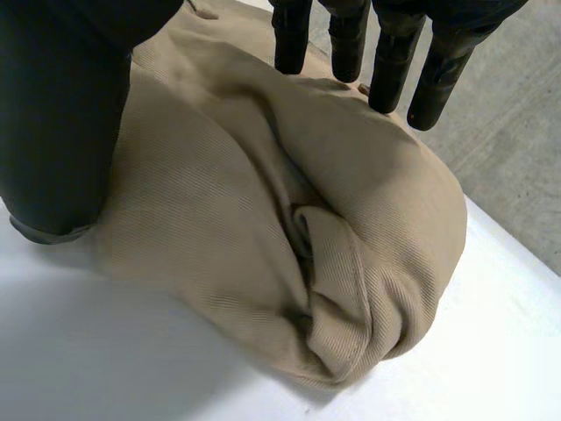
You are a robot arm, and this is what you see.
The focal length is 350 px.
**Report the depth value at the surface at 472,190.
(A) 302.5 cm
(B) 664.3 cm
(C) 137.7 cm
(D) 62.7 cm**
(D) 62.7 cm

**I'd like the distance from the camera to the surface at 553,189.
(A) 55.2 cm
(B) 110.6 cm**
(A) 55.2 cm

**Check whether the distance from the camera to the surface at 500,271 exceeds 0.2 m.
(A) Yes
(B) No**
(A) Yes

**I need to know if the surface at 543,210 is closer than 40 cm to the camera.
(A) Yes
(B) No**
(B) No

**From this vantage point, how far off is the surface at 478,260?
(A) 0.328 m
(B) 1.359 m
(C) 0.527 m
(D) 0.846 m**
(A) 0.328 m

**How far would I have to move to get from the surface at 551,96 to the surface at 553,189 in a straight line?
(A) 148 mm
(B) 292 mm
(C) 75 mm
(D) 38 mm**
(A) 148 mm

